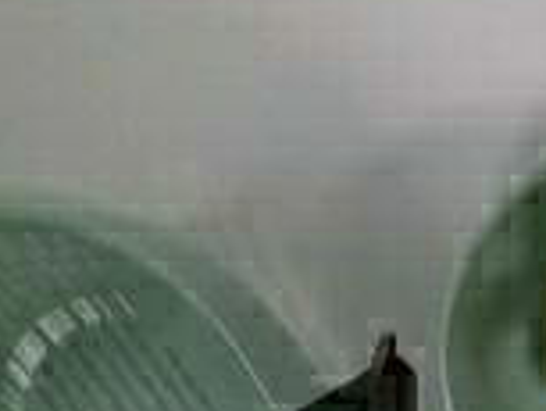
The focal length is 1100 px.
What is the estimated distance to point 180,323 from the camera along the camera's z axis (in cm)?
37.0

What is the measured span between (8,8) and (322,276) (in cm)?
13.7

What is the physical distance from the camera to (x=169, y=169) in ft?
1.22

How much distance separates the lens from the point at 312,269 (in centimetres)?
36.4

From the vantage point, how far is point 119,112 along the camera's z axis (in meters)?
0.38

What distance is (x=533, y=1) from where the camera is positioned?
0.36 meters

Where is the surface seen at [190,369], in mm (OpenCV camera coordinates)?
(-26, 53, 368)

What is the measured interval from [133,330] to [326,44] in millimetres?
113

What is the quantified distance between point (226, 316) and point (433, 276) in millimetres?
69

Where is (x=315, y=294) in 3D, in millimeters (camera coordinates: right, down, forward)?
(14, 29, 363)

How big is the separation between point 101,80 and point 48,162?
1.25 inches

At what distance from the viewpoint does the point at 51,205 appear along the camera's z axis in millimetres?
375

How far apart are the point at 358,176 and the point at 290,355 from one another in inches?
2.46

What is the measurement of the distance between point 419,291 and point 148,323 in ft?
0.29

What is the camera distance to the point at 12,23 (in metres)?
0.38

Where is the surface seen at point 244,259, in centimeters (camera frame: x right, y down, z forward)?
(-0.9, 1.8, 36.7)

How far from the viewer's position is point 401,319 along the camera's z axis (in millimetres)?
359

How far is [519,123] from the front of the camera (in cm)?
36.1
